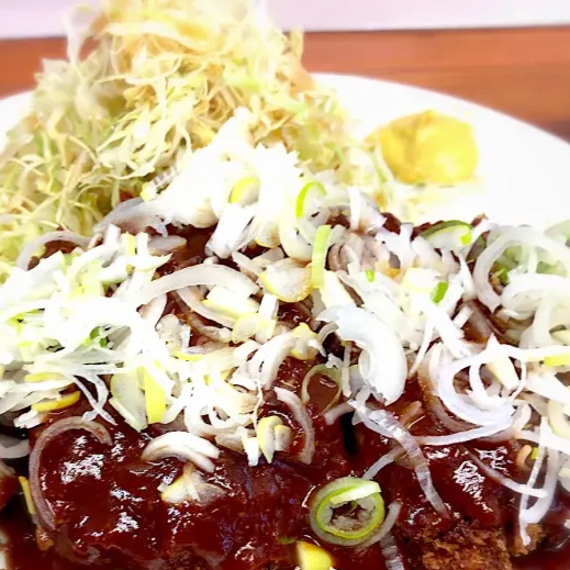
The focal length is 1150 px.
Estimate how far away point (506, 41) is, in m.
0.541
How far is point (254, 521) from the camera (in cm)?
27.4
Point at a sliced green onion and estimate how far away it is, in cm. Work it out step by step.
Position in the image: (349, 520)
Opposite edges: (311, 527), (380, 494)
Apparent size = sqrt((380 - 311)^2 + (527 - 494)^2) = 76 px
Physical size ≈ 1.9 cm
Depth = focal length * physical size / apparent size = 1150 * 1.9 / 76 = 28.8 cm
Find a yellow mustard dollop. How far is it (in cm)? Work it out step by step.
Position in the image: (429, 148)
Opposite edges: (377, 140), (478, 157)
Apparent size = sqrt((478 - 377)^2 + (157 - 140)^2) = 102 px
Physical size ≈ 3.5 cm
Depth = focal length * physical size / apparent size = 1150 * 3.5 / 102 = 39.5 cm
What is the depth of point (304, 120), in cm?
37.0
